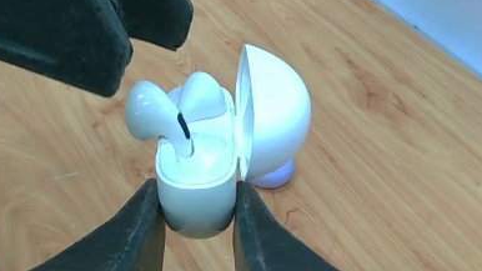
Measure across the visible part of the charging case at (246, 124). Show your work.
Physical size: about 4.9 cm
Edges: (164, 212), (296, 72)
Size in the image = sqrt((296 - 164)^2 + (212 - 72)^2) = 192 px
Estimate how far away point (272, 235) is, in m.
0.10
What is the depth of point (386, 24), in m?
0.67
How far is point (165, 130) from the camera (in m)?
0.12
